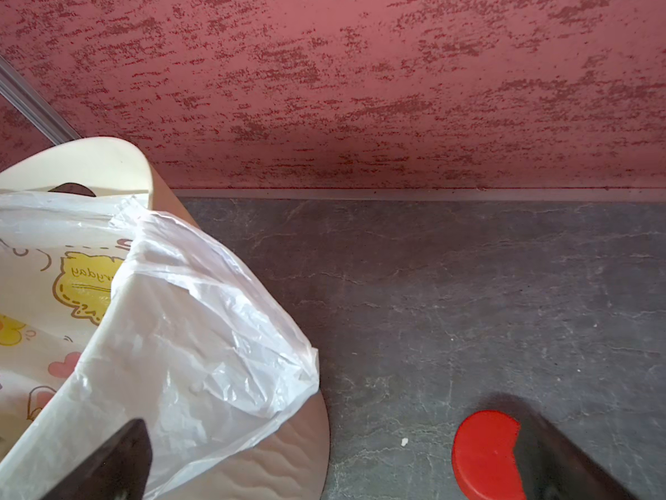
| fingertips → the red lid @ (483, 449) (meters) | 0.27 |
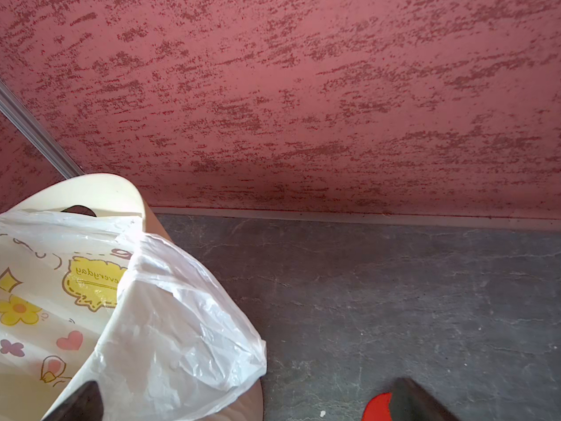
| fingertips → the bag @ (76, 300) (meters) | 0.30 |
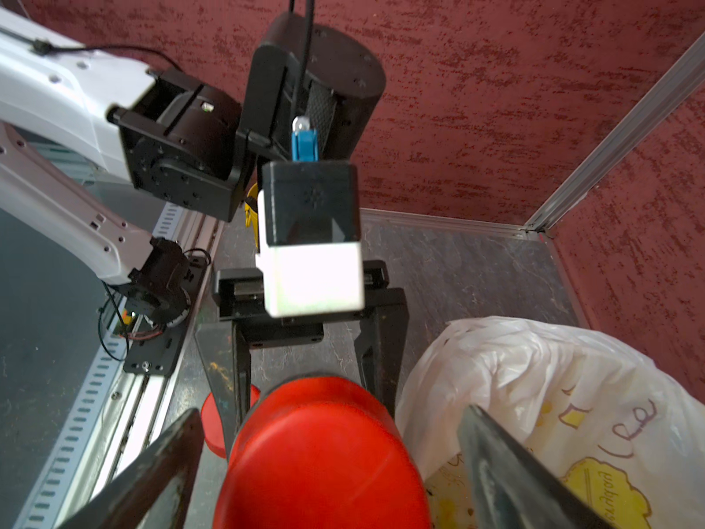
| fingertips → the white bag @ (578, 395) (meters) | 0.22 |
